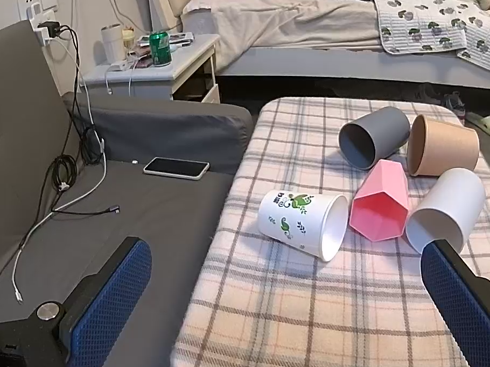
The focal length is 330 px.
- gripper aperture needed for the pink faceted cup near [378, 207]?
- The pink faceted cup near [378, 207] has a width of 2.4 inches.
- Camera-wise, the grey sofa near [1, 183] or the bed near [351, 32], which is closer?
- From the camera's viewpoint, the closer of the grey sofa near [1, 183] and the bed near [351, 32] is the grey sofa.
